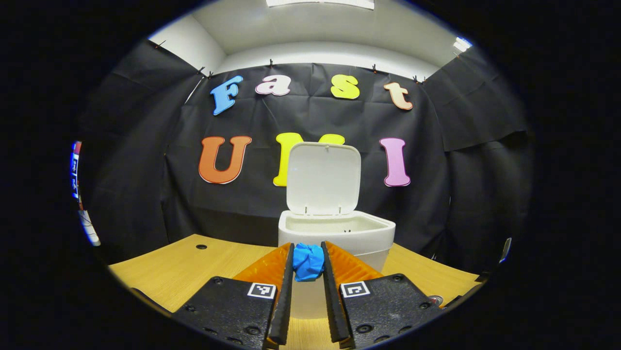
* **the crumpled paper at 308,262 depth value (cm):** 11.3
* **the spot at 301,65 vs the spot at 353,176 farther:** spot at 301,65
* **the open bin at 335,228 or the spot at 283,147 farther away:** spot at 283,147
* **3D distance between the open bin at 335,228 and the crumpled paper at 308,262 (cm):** 26.4
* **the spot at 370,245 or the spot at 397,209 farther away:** spot at 397,209
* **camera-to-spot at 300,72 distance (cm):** 74.9
